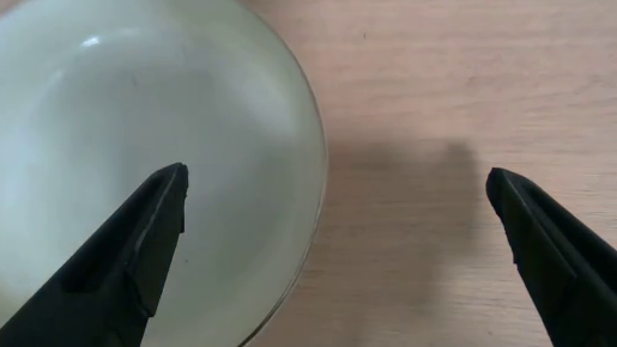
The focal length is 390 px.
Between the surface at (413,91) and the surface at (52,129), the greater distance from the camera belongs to the surface at (52,129).
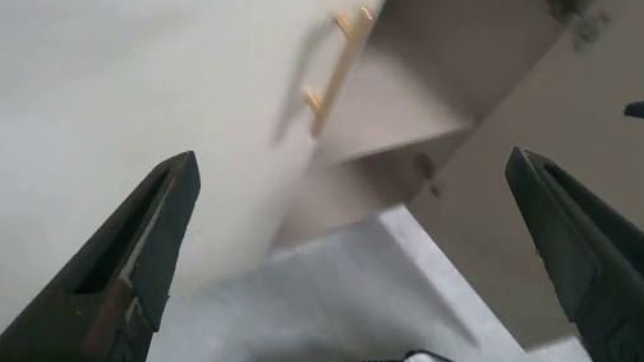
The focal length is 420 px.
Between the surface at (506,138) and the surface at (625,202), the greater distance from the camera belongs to the surface at (506,138).
